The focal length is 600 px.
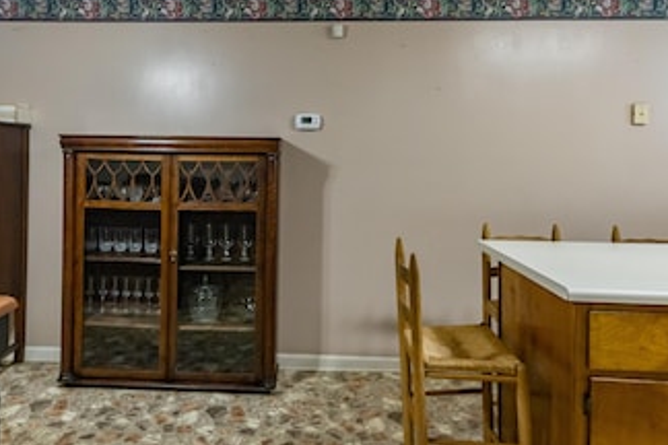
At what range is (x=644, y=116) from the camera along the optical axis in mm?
3422

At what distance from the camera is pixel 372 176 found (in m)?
3.44

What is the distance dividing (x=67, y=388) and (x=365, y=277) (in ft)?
5.59

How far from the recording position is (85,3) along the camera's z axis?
325 cm

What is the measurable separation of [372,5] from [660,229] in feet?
6.65

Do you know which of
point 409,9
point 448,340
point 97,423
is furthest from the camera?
point 409,9

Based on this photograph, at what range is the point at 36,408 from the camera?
9.41 ft

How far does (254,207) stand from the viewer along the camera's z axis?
3.06 metres

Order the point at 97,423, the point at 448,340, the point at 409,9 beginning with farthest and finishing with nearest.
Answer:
the point at 409,9
the point at 97,423
the point at 448,340

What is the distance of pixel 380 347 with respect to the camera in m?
3.57

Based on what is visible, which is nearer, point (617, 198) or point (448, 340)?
point (448, 340)

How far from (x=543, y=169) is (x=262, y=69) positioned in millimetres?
1686

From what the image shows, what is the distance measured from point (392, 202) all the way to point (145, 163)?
1.40 meters

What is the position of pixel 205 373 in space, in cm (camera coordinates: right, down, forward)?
(-69, 77, 319)

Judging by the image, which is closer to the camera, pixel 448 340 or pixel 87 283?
pixel 448 340

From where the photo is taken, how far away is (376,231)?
3.48 meters

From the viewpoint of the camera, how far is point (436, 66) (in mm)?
3375

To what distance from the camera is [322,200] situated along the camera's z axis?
11.3 feet

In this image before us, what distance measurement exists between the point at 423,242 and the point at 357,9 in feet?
4.54

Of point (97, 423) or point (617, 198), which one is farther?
point (617, 198)

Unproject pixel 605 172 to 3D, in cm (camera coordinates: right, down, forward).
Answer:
(149, -31, 348)

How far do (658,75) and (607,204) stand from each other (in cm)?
77

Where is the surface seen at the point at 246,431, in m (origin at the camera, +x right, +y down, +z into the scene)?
(-0.41, 0.91, 2.78)
